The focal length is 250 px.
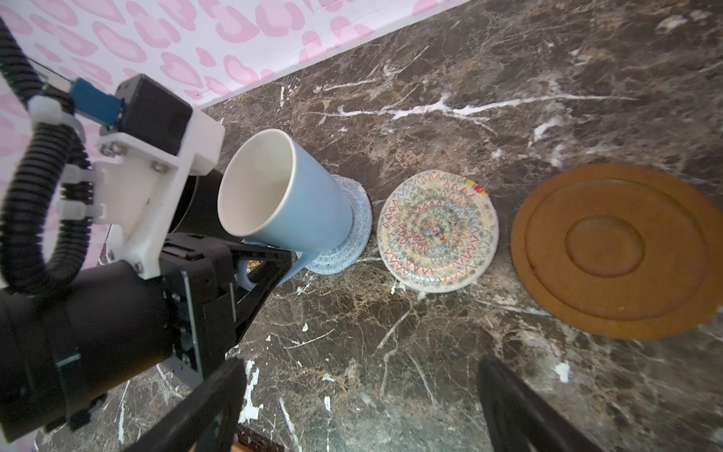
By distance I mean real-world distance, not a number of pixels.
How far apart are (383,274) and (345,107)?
0.209m

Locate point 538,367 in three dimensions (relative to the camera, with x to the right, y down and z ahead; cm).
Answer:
(12.3, 9.1, 17.5)

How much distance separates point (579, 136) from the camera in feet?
0.655

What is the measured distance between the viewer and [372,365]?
227 millimetres

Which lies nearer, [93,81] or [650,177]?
[650,177]

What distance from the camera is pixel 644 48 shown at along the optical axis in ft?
0.641

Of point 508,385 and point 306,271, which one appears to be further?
point 306,271

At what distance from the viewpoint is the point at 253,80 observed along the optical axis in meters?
0.466

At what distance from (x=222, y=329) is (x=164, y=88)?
12.0 cm

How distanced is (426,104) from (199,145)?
223 millimetres

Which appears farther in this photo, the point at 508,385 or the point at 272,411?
the point at 272,411

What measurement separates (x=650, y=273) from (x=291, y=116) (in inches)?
15.67

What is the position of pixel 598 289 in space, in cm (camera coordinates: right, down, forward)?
(15.5, 3.9, 16.4)

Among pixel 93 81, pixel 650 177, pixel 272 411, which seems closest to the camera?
pixel 650 177

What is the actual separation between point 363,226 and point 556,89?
203 mm

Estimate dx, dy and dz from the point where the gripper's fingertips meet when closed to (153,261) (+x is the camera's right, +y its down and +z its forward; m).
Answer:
(-0.102, -0.033, 0.033)

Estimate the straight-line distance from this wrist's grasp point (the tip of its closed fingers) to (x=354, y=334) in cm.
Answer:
15.5

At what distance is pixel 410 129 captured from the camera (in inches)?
10.78

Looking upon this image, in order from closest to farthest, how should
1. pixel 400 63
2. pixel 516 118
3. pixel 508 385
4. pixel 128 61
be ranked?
pixel 508 385 → pixel 516 118 → pixel 400 63 → pixel 128 61

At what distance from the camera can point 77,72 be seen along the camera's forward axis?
523mm

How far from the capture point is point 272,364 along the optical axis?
275mm

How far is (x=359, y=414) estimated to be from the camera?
0.221m

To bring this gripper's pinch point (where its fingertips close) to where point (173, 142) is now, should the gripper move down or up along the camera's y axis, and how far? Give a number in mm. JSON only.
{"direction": "up", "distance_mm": 91}

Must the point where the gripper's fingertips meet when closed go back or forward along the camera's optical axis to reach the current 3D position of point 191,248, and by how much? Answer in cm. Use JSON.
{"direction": "forward", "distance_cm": 4.5}

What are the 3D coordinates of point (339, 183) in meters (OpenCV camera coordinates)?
(-0.022, -0.045, 0.290)

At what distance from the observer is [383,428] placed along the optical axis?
8.23 inches

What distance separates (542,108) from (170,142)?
0.275 m
